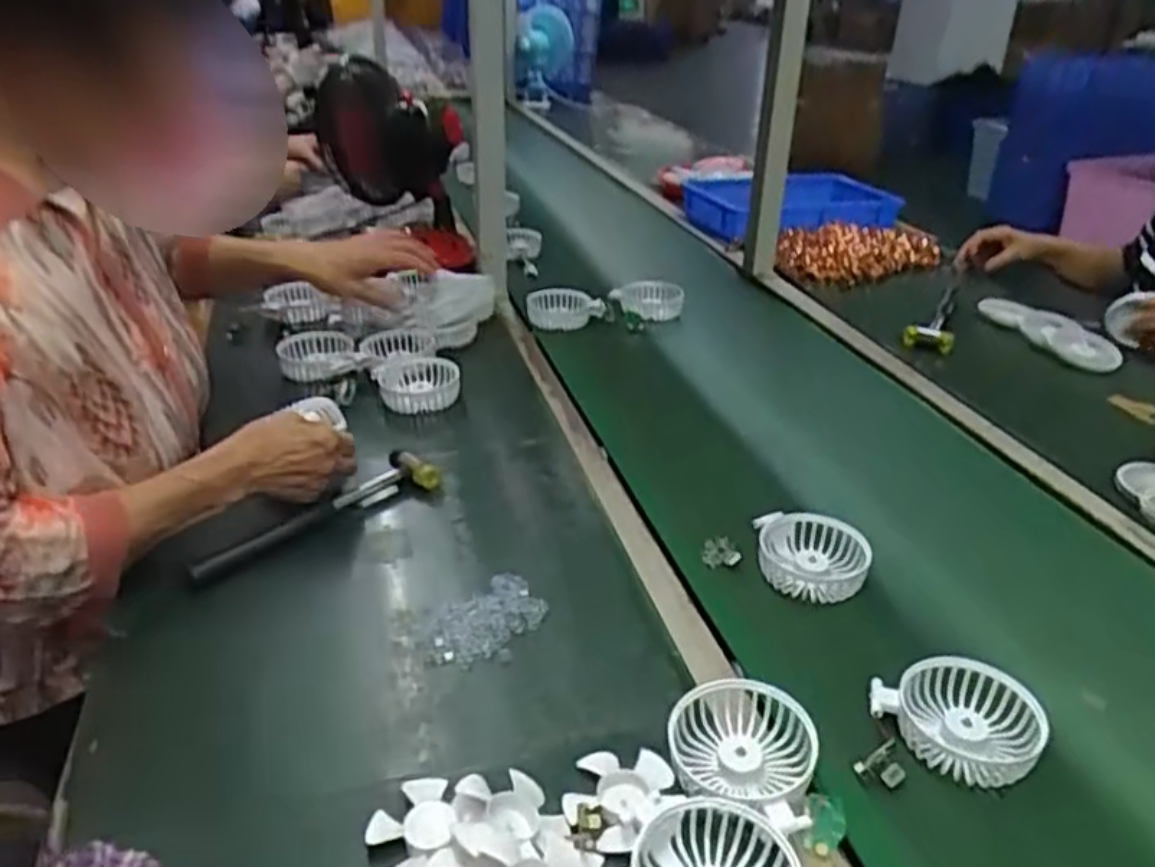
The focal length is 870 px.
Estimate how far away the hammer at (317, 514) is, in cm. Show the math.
Opposite edges: (188, 568), (437, 468)
Actual size parallel to the image plane ≈ 24.1 cm
Apparent size = √((437 − 188)² + (568 − 468)²) = 268 px
Depth = focal length × actual size / apparent size = 870 × 24.1 / 268 = 78.2 cm
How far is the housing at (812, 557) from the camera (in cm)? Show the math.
Opposite edges: (757, 557), (873, 557)
Actual size parallel to the image plane ≈ 9.8 cm
Apparent size = 873 − 757 = 116 px
Depth = focal length × actual size / apparent size = 870 × 9.8 / 116 = 73.5 cm
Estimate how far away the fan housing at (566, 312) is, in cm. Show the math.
Opposite edges: (526, 309), (606, 309)
Actual size parallel to the image plane ≈ 11.7 cm
Apparent size = 606 − 526 = 80 px
Depth = focal length × actual size / apparent size = 870 × 11.7 / 80 = 127.2 cm
